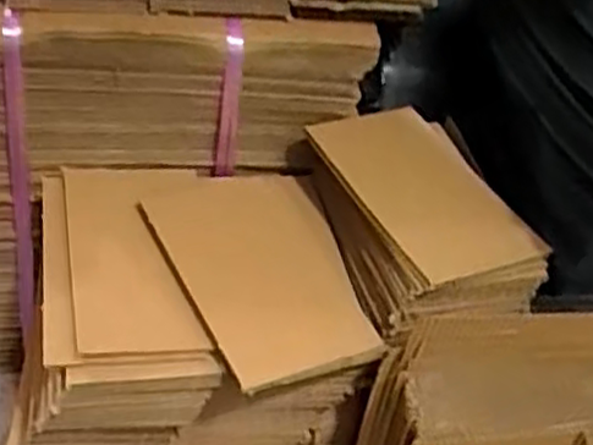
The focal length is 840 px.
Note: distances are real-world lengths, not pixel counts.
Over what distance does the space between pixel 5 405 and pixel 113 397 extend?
0.23 meters

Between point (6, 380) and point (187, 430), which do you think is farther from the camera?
point (6, 380)

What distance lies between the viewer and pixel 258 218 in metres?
0.53

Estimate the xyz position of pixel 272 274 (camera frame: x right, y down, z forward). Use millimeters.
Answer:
(-15, 32, 524)

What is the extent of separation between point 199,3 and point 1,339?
30.8cm

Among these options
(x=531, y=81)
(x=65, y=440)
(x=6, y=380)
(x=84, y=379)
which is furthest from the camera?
(x=6, y=380)

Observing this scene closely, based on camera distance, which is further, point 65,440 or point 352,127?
point 352,127

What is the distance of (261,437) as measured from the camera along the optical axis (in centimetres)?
49.1

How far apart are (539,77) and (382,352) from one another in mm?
192

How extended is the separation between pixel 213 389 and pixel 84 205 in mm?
148

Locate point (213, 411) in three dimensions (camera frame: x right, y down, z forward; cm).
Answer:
(-4.4, 10.1, 44.8)

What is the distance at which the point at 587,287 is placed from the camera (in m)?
0.46

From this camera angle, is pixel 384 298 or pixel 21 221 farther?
pixel 21 221

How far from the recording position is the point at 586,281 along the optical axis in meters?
0.46

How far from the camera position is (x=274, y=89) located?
0.51 meters

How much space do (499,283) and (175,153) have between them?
212mm

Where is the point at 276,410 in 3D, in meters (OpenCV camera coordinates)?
(-0.011, 0.106, 0.476)

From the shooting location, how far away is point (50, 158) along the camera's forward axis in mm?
523

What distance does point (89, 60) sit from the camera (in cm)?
46.6

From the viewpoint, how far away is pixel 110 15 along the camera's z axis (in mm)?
453

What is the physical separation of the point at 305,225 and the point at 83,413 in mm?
183

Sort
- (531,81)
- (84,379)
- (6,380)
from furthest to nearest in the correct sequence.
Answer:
(6,380) > (531,81) > (84,379)

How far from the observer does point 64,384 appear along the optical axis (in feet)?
1.32
